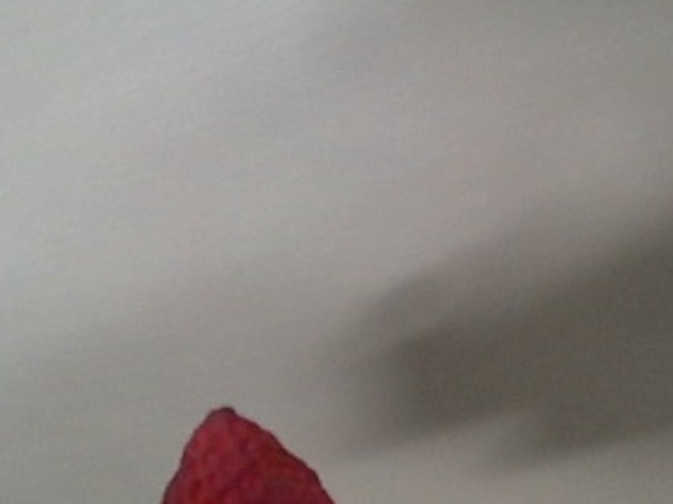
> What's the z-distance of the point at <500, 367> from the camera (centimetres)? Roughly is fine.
20
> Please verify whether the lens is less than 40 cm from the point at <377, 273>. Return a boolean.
True
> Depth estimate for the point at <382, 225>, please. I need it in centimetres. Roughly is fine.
19
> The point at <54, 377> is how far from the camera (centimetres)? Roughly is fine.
23
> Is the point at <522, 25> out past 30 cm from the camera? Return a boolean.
False
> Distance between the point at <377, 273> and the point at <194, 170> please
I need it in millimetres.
45
